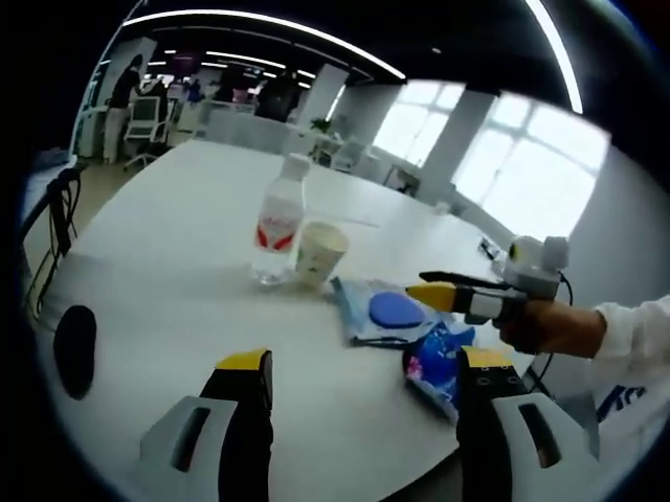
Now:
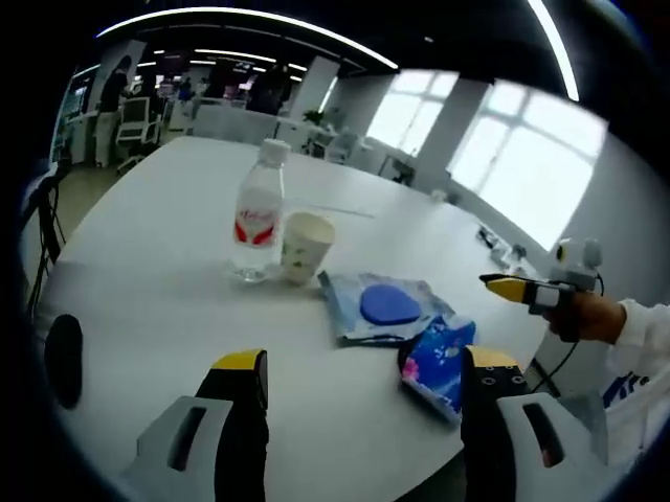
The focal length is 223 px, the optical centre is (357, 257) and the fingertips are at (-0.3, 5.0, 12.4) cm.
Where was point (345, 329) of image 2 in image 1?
[355, 331]
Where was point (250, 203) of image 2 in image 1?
[274, 212]
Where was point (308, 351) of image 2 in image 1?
[319, 350]
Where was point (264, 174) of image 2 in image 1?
[287, 185]
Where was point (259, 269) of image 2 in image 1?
[275, 272]
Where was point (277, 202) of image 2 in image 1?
[299, 212]
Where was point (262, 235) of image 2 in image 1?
[282, 242]
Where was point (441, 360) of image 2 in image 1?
[443, 361]
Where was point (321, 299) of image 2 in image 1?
[334, 303]
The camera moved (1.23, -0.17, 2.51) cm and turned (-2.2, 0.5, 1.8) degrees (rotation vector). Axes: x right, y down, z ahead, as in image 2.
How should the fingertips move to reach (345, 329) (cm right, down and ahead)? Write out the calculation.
In image 1: (355, 331)
Lens distortion: too large to triangulate
Depth ≈ 25.7 cm
Right of the camera ≈ -1.4 cm
Down from the camera ≈ 8.6 cm
From the fingertips = (right, down, depth) − fingertips = (-1.4, 8.6, 25.7) − (-0.3, 5.0, 12.4) = (-1.1, 3.6, 13.3) cm
Between the fingers? no
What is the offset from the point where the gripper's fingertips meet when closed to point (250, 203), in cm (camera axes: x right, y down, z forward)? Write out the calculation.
In image 1: (274, 212)
Lens distortion: too large to triangulate
Depth ≈ 20.5 cm
Right of the camera ≈ -10.9 cm
Down from the camera ≈ -5.5 cm
From the fingertips = (right, down, depth) − fingertips = (-10.9, -5.5, 20.5) − (-0.3, 5.0, 12.4) = (-10.6, -10.5, 8.1) cm
Between the fingers? no
